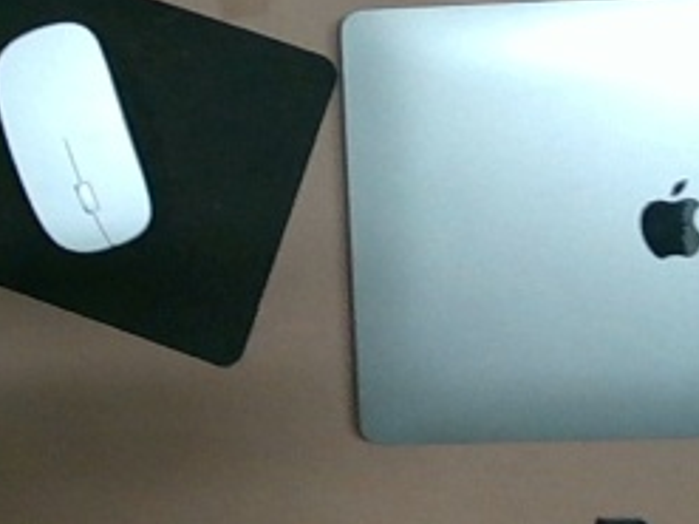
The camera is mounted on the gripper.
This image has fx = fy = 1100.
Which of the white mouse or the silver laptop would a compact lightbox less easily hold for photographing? the silver laptop
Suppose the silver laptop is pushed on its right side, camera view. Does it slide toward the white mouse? yes
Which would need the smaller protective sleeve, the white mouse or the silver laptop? the white mouse
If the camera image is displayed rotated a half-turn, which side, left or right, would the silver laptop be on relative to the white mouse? left
